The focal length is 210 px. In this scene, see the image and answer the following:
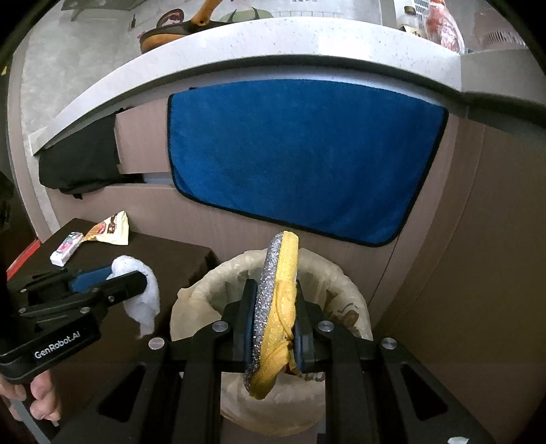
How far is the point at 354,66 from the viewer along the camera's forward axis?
0.17 meters

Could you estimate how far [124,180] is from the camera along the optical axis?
361 millimetres

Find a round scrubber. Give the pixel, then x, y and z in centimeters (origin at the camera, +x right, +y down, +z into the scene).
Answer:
(276, 307), at (0.2, 3.3, 8.6)

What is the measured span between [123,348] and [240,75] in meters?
0.39

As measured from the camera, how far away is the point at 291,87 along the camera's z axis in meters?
0.20

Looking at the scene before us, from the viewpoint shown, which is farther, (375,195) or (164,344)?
(375,195)

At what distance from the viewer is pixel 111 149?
30.1 centimetres

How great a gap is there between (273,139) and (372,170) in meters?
0.13

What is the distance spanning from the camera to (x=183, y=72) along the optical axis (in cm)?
20.3

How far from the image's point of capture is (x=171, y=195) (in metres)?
0.34

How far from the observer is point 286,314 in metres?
0.08

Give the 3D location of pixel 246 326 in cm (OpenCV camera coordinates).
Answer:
(-1.0, 3.7, 7.6)

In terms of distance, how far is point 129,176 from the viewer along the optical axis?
35.7 centimetres

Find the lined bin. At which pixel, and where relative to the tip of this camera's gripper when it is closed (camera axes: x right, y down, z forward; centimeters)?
(205, 294), offset (-8.6, 4.5, 12.4)

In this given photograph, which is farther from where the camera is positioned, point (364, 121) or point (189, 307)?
point (189, 307)

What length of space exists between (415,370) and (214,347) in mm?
70

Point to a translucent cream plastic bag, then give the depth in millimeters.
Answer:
(345, 283), 270 millimeters

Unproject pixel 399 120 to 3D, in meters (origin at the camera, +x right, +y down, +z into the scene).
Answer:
(0.149, -0.128, 0.186)

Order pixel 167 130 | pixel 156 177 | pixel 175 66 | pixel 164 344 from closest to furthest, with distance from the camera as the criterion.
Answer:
pixel 164 344 < pixel 175 66 < pixel 167 130 < pixel 156 177

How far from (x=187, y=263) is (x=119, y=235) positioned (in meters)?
0.20
